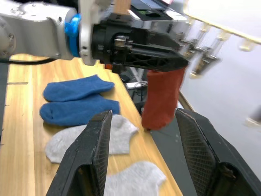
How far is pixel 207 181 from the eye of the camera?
0.064 meters

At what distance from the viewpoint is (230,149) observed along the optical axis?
0.062m

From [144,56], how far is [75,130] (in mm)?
248

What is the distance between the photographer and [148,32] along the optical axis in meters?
0.212

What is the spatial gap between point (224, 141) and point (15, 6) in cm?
23.2

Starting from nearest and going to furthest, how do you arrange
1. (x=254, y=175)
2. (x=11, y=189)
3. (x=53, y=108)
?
(x=254, y=175), (x=11, y=189), (x=53, y=108)

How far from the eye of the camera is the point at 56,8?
18.0 cm

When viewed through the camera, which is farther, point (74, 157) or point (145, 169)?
point (145, 169)

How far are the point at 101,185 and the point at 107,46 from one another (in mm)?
149

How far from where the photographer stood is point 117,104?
0.427 m

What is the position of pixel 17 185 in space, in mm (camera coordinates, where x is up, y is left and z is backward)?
(-146, 190, -264)

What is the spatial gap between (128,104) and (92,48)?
275mm

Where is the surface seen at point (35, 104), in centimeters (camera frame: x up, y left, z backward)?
(-1.6, 23.3, -38.7)

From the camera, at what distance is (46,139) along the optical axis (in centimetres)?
32.8

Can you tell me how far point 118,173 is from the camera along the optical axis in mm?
305

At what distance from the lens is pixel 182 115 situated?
92mm

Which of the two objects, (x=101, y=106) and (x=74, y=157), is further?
(x=101, y=106)

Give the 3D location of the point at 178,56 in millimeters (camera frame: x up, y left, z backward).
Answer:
(48, -56, -187)

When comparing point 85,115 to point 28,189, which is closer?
point 28,189

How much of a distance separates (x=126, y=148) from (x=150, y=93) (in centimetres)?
12.8

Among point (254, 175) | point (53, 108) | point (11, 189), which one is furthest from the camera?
point (53, 108)

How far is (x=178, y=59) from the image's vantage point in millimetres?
189

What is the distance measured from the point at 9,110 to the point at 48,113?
9.1 cm
